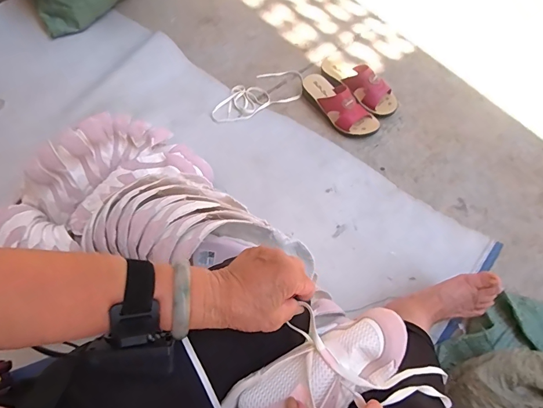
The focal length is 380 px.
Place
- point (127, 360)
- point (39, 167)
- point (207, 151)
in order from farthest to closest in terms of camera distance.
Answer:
point (207, 151)
point (39, 167)
point (127, 360)

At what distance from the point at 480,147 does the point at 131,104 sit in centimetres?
86.7

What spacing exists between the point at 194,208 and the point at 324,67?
62.5 cm

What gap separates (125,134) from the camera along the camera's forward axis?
0.767m

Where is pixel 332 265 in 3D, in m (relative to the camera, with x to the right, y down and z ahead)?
(0.128, 0.128, 0.794)

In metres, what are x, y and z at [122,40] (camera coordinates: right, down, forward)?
(-0.423, -0.464, 1.078)

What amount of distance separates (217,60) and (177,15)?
226 millimetres

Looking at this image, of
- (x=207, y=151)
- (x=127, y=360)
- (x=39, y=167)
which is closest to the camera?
(x=127, y=360)

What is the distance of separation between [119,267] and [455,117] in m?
0.913

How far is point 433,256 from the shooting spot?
77.8 centimetres

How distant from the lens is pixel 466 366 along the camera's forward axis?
63.2cm

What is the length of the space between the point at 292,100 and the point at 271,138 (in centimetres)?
13.7

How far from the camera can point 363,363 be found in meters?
0.370

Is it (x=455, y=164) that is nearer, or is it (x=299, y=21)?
(x=455, y=164)

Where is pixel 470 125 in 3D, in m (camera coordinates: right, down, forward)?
(0.493, -0.193, 0.938)

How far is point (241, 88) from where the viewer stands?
3.247 feet

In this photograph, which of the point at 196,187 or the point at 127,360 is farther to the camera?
the point at 196,187

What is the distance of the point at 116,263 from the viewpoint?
11.90 inches

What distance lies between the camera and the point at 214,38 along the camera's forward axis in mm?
1088

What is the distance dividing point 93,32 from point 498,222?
1.174 metres

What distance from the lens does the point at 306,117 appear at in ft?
3.130

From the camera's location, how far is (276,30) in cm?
109.5

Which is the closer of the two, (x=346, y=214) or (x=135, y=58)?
(x=346, y=214)
